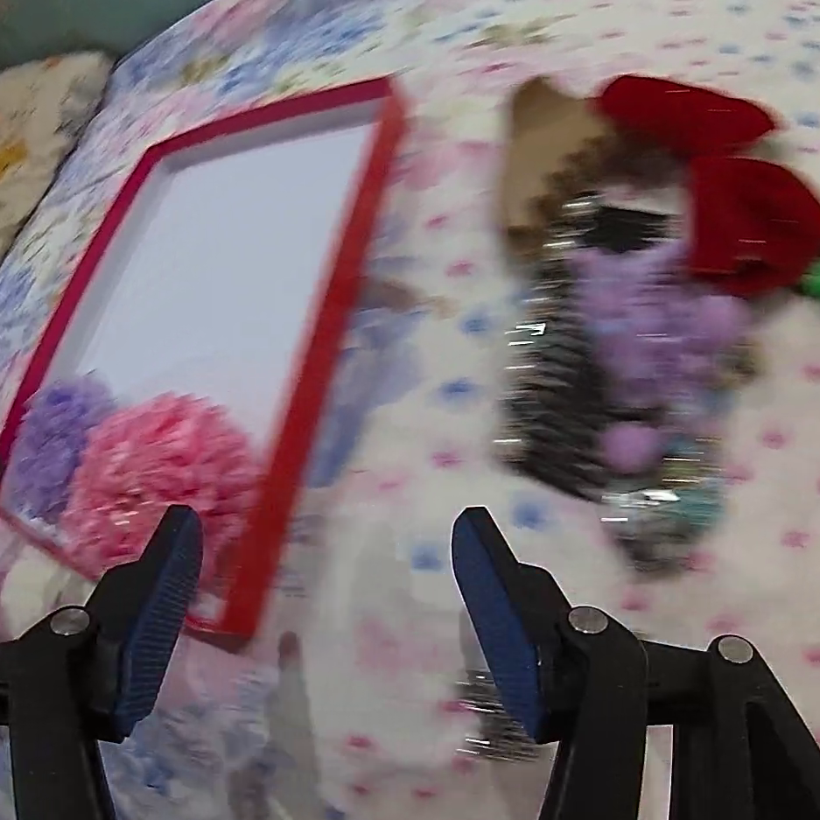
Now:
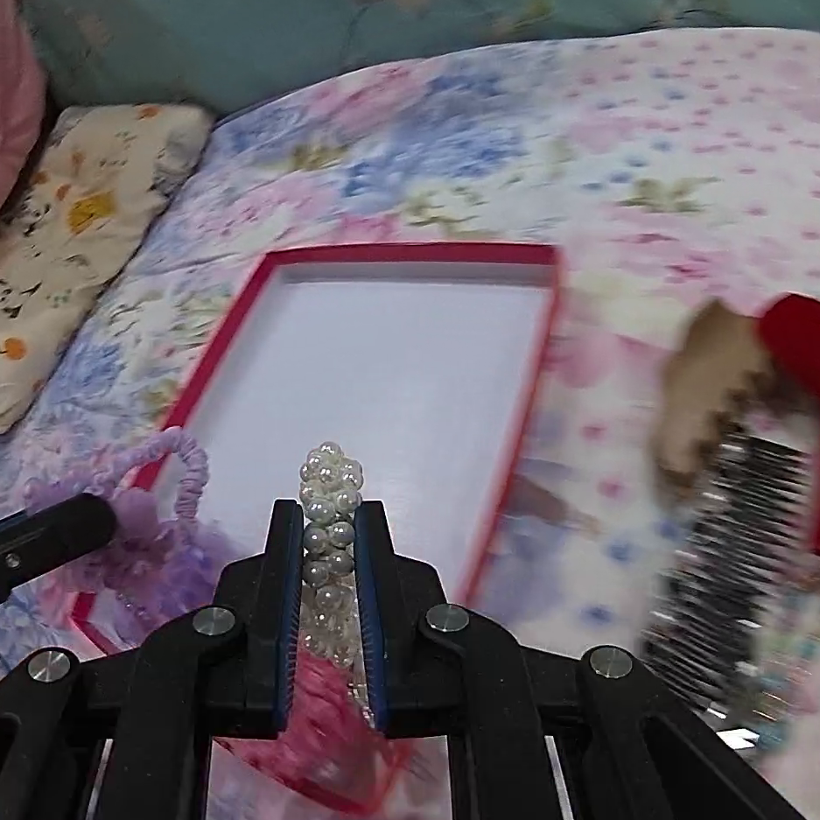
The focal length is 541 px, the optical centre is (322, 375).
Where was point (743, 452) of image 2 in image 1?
[596, 209]
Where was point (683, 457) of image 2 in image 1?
[520, 213]
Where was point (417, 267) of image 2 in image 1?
[275, 128]
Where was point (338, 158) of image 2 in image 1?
[220, 68]
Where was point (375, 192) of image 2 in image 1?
[247, 85]
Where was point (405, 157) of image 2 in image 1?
[276, 52]
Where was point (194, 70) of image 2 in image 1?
[90, 18]
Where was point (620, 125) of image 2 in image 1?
out of view
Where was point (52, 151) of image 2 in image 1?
out of view
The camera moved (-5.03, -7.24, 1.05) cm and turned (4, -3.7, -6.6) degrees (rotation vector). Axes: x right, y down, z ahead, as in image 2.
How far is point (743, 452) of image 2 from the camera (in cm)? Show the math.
Match in image 1: (596, 209)
Lens distortion: too large to triangulate
Depth by eye ≈ 17.5 cm
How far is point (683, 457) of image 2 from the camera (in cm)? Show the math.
Match in image 1: (520, 213)
Lens distortion: too large to triangulate
Depth by eye ≈ 18.1 cm
